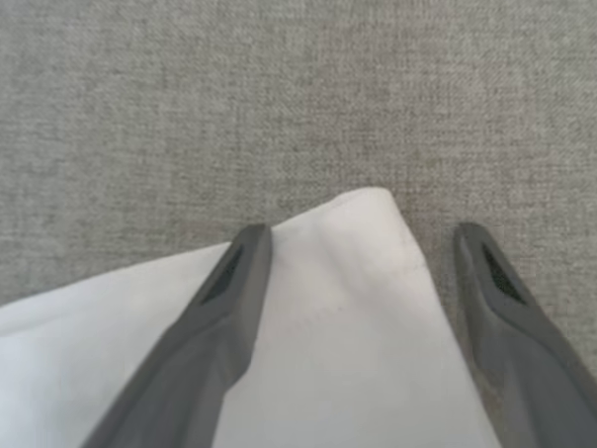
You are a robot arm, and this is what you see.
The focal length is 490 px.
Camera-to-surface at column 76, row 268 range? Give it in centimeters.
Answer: 12.3 cm
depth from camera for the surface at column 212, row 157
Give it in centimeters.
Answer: 12.3 cm
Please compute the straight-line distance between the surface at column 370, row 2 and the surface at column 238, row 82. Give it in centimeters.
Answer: 4.0 cm
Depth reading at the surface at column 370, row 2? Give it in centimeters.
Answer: 12.4 cm
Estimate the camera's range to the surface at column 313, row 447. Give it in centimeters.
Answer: 10.7 cm
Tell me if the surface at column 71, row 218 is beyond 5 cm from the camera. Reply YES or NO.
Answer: YES
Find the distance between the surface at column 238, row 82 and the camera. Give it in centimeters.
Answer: 12.6 cm
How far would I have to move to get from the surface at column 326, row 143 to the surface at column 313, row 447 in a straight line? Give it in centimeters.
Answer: 7.1 cm
